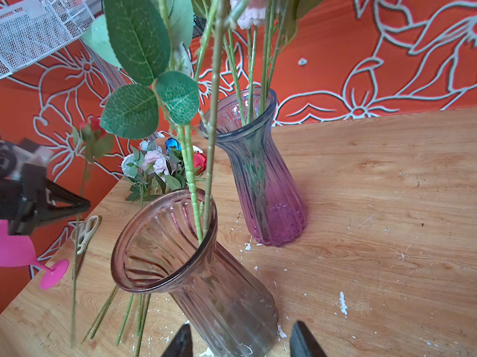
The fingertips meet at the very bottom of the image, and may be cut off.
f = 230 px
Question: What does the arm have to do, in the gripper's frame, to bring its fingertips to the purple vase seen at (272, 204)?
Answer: Right by 4.1 cm, then down by 7.1 cm, then forward by 25.2 cm.

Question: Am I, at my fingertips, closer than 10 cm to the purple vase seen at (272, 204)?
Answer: Nope.

